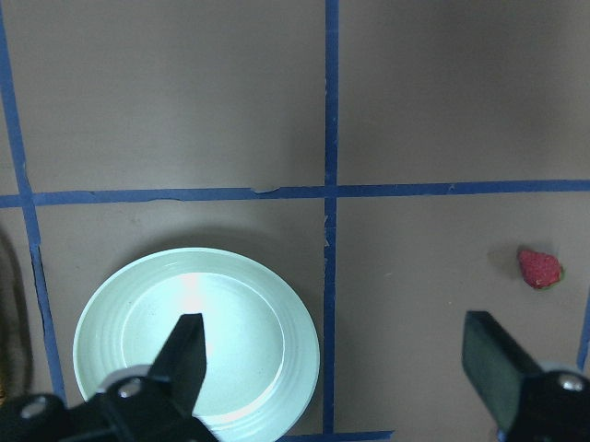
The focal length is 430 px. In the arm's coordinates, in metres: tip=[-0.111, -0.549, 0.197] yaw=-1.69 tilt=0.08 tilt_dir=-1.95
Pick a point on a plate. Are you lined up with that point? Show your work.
Plate: pixel (261, 336)
Going straight down, the gripper lands at: (303, 213)
Offset right in the picture ≈ -0.038 m
Offset up in the picture ≈ -0.105 m
Picture right, in the arm's axes = (cos(yaw), sin(yaw)) = (cos(-1.69), sin(-1.69)) = (-0.119, -0.993)
Picture up, in the arm's axes = (-sin(yaw), cos(yaw)) = (0.993, -0.119)
Move = offset right * picture right + offset up * picture up = -0.038 * (-0.119, -0.993) + (-0.105) * (0.993, -0.119) = (-0.100, 0.050) m
Goal = tip + move = (-0.111, -0.549) + (-0.100, 0.050) = (-0.211, -0.499) m
Length of the move = sqrt((-0.100)^2 + 0.050^2) = 0.112 m
Lined up (within 0.02 m)? 0.112 >= 0.02, so no
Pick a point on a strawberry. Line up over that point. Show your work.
Strawberry: pixel (541, 271)
Going straight down, the gripper lands at: (303, 213)
Offset right in the picture ≈ 0.192 m
Offset up in the picture ≈ -0.049 m
Picture right, in the arm's axes = (cos(yaw), sin(yaw)) = (cos(-1.69), sin(-1.69)) = (-0.119, -0.993)
Picture up, in the arm's axes = (-sin(yaw), cos(yaw)) = (0.993, -0.119)
Move = offset right * picture right + offset up * picture up = 0.192 * (-0.119, -0.993) + (-0.049) * (0.993, -0.119) = (-0.072, -0.185) m
Goal = tip + move = (-0.111, -0.549) + (-0.072, -0.185) = (-0.183, -0.734) m
Length of the move = sqrt((-0.072)^2 + (-0.185)^2) = 0.199 m
Already lined up (within 0.02 m)? 0.199 >= 0.02, so no
